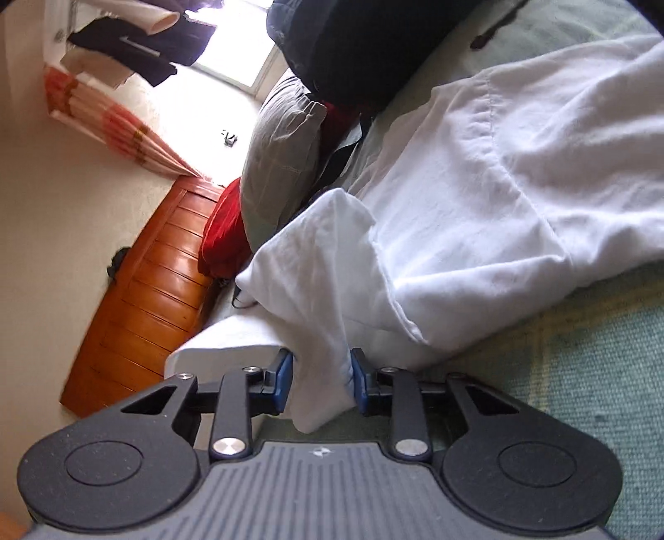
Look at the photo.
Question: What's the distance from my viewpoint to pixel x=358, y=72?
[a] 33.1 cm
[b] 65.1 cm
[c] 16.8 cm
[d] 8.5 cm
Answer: a

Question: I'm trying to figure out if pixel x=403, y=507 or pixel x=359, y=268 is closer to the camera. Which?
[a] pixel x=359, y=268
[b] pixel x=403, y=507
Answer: b

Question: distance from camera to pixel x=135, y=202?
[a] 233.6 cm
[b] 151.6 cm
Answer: b

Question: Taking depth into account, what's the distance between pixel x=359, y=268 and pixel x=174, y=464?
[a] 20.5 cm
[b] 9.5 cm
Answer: b

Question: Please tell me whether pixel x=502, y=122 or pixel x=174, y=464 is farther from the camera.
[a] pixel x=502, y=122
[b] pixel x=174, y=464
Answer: a

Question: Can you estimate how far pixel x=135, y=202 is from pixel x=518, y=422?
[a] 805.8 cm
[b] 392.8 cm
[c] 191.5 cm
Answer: c

